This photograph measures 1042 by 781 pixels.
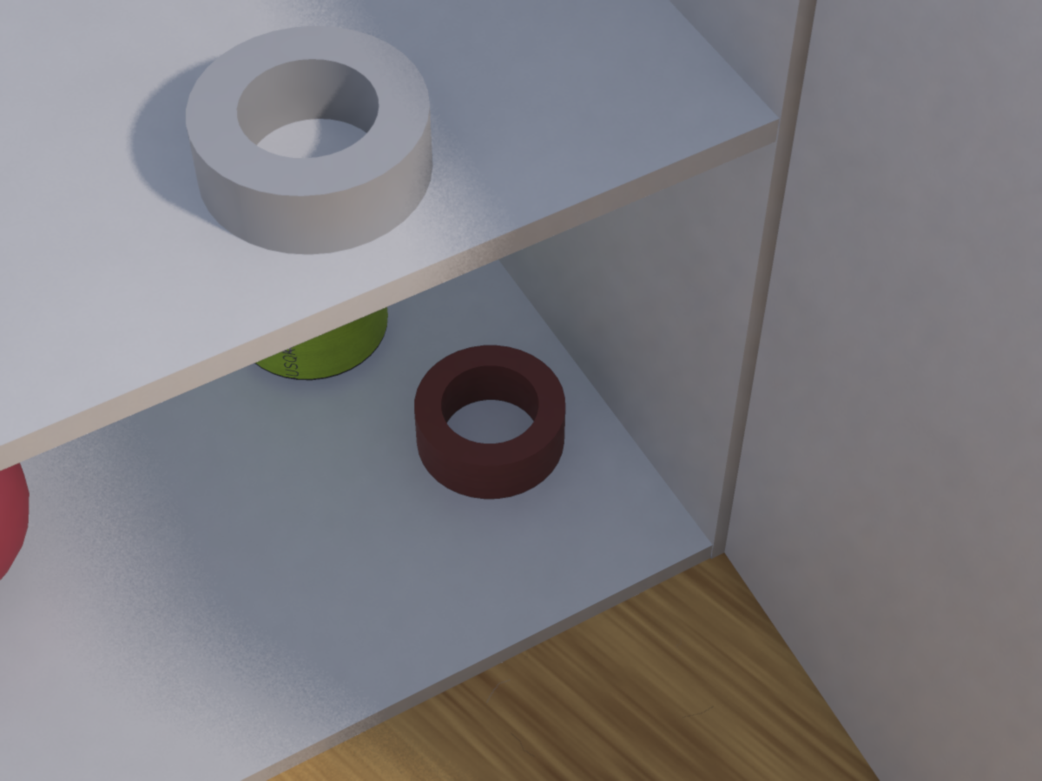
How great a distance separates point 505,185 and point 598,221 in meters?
0.142

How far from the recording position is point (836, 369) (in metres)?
0.467

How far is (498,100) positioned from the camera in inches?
17.34

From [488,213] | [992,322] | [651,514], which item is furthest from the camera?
[651,514]

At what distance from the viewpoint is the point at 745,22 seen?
433mm

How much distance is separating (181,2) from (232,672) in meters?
0.208

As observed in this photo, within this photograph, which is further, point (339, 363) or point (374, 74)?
point (339, 363)

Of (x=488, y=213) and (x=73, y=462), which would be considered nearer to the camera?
(x=488, y=213)

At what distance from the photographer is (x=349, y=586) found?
57.7 centimetres

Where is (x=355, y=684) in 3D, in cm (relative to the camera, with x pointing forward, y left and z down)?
(55.5, 5.0, 8.9)

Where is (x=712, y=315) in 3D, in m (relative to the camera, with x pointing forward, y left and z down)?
(0.516, -0.054, -0.021)

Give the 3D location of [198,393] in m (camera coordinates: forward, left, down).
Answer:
(0.623, 0.110, 0.001)

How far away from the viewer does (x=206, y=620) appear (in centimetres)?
56.9

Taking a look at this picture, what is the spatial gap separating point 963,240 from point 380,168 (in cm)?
12.7

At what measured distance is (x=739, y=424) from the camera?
53.6 centimetres

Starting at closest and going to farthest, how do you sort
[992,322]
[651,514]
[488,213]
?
[992,322]
[488,213]
[651,514]

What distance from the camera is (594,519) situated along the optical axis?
59.2 centimetres

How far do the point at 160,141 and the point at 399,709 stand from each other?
0.205 meters

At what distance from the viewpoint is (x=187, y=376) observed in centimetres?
39.2

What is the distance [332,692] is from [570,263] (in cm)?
15.9

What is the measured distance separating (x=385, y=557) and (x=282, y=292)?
0.640ft

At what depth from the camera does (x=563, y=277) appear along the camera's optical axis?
609mm
